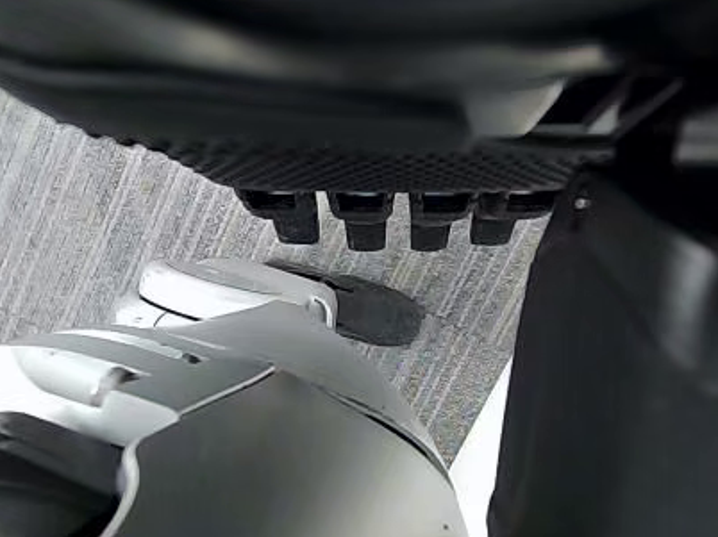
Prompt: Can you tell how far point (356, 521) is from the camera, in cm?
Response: 7

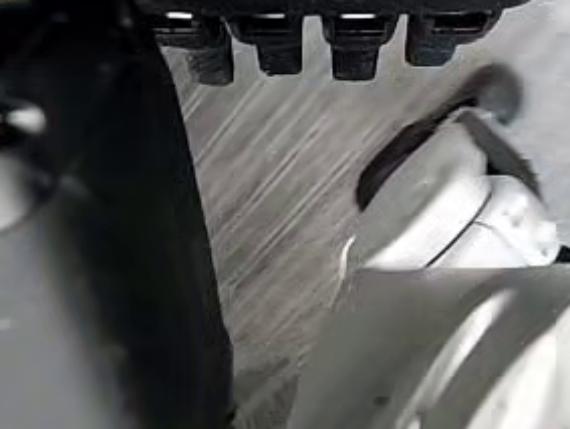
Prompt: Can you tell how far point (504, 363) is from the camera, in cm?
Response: 11

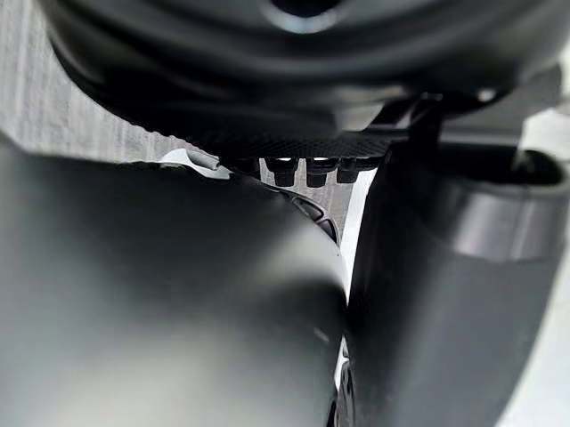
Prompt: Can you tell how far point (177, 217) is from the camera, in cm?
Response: 6

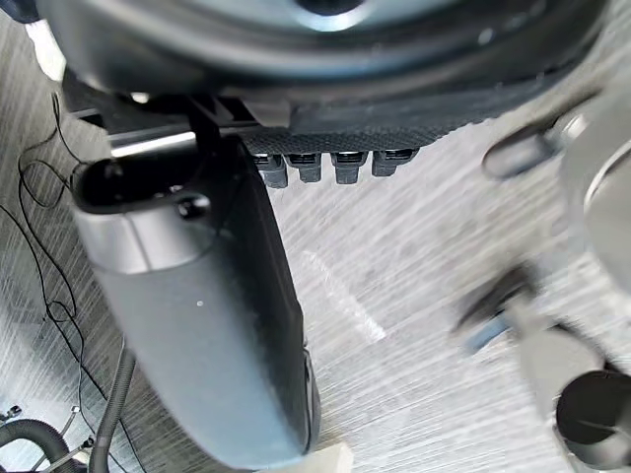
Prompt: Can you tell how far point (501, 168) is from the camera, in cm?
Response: 54

